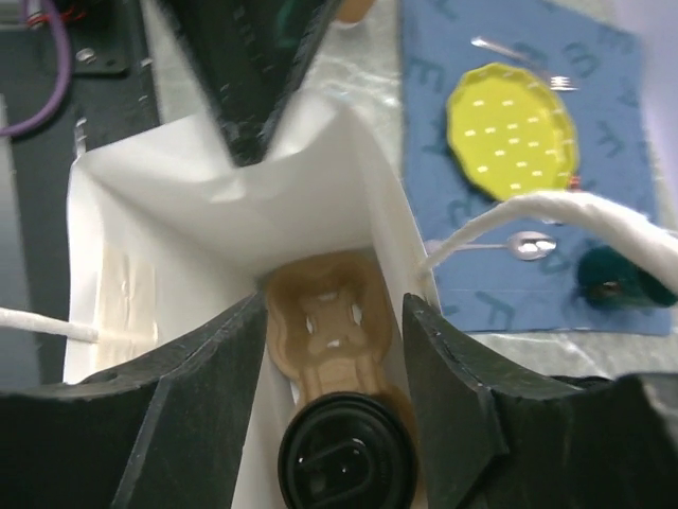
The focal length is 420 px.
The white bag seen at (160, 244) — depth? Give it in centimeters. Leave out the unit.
20.0
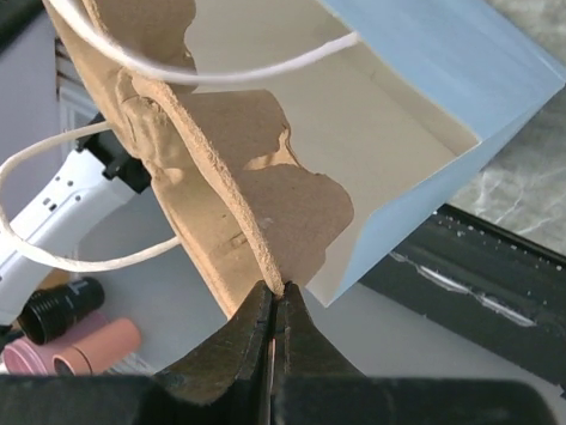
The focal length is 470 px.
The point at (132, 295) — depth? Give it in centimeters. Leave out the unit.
81.6
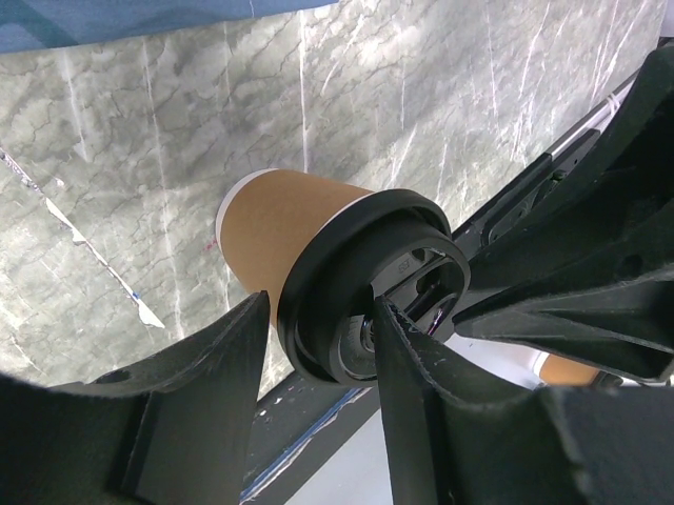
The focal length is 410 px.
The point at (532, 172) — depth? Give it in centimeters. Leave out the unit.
40.1
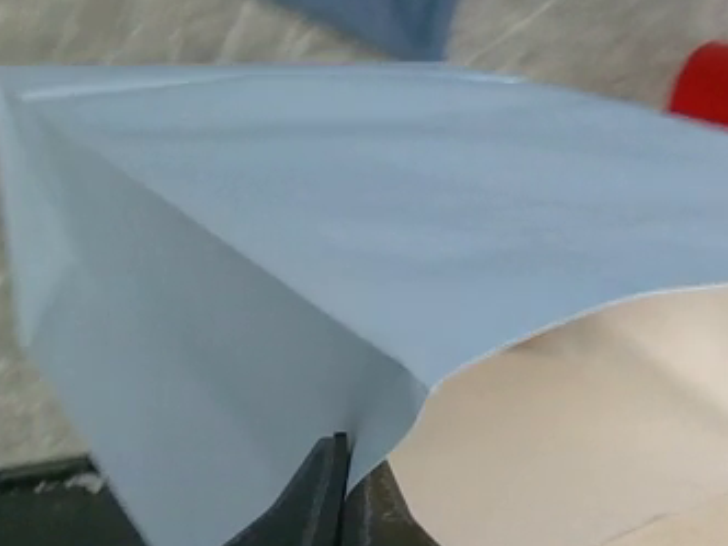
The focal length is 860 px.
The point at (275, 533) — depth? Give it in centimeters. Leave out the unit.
9.5
